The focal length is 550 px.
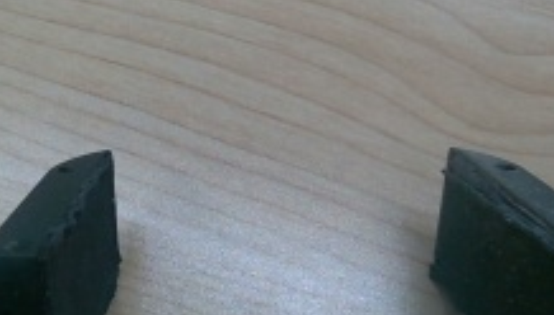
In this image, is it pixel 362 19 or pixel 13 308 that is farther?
pixel 362 19

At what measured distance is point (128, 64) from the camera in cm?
13.2

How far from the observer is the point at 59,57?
0.13m

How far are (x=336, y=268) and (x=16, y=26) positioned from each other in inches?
3.90

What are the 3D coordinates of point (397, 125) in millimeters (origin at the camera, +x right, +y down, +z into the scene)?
(27, -7, 127)

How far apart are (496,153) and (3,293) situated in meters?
0.10

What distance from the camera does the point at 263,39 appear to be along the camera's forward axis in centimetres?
13.8

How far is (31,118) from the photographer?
123mm

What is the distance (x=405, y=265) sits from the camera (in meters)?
0.11

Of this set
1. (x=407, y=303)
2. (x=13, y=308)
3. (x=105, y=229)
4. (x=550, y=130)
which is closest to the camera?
(x=13, y=308)

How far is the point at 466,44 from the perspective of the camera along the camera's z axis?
0.460 feet

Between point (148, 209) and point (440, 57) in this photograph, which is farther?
point (440, 57)

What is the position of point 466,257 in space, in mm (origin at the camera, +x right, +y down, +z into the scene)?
(28, 15, 86)

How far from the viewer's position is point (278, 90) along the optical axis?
130mm

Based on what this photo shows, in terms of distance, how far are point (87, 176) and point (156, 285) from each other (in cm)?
3.4

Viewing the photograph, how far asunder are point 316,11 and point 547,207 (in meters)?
0.09

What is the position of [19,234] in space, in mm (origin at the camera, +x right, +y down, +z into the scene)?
(-32, 10, 65)

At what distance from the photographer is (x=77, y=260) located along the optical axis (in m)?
0.07

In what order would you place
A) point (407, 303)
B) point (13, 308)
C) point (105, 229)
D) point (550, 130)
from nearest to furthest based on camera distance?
point (13, 308) → point (105, 229) → point (407, 303) → point (550, 130)

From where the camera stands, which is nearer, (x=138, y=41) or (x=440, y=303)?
(x=440, y=303)

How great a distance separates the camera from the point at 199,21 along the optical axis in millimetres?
139

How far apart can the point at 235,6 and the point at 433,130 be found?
59 millimetres

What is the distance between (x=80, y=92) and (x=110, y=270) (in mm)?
49
